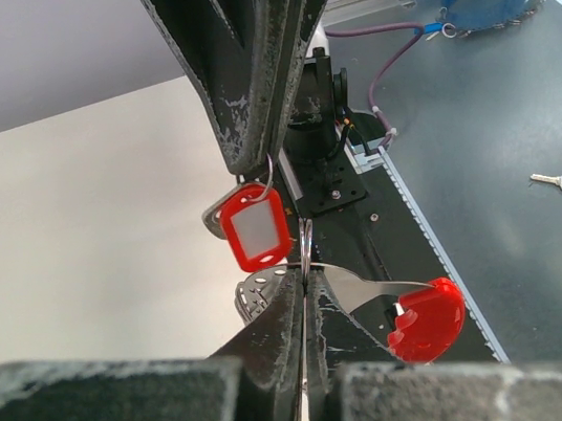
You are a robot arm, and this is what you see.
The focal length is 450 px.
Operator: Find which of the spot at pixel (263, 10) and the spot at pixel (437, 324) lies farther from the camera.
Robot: The spot at pixel (437, 324).
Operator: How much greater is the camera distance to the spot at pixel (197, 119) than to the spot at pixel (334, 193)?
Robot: About 14.0 centimeters.
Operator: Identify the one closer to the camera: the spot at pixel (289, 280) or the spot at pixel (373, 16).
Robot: The spot at pixel (289, 280).
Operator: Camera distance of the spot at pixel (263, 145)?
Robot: About 13.7 centimeters.
